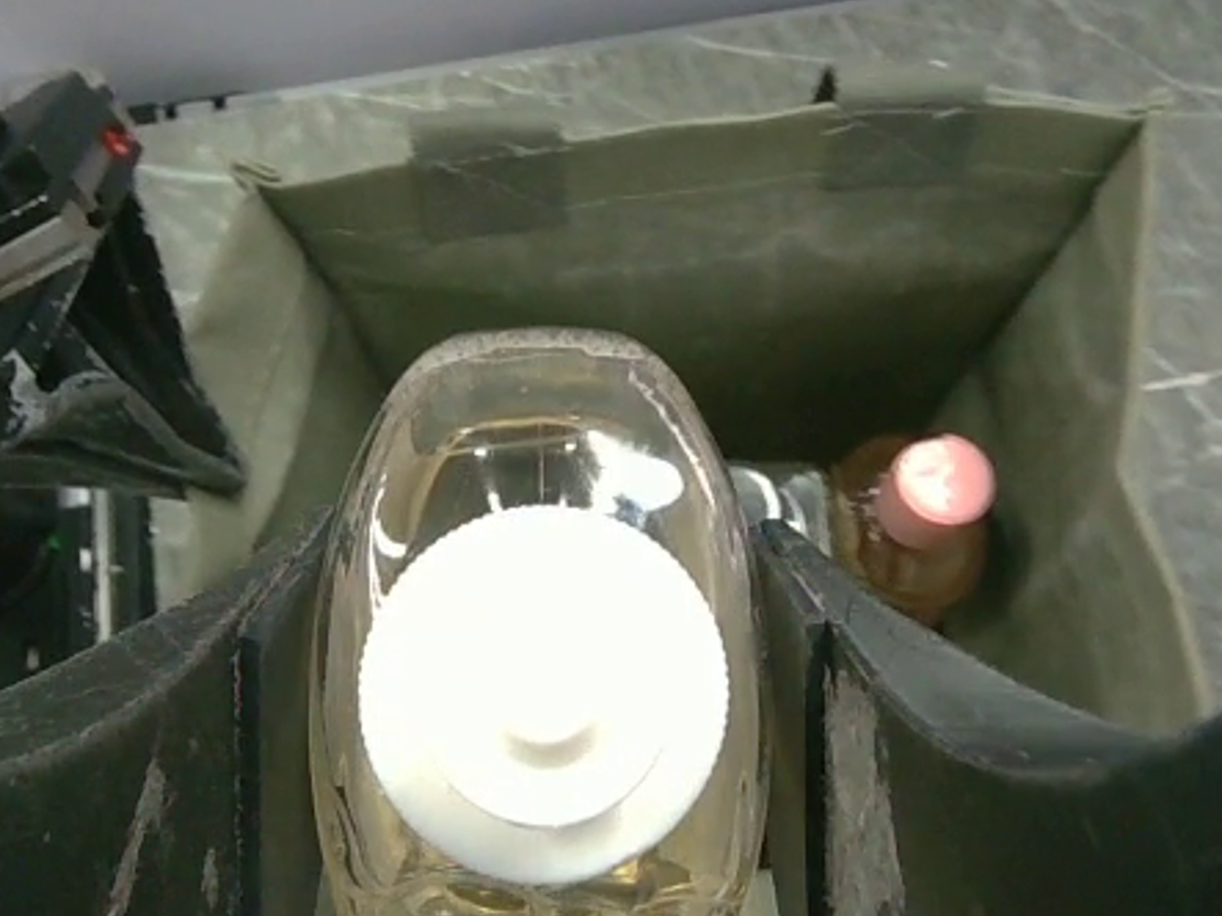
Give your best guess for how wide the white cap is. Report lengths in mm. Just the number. 33
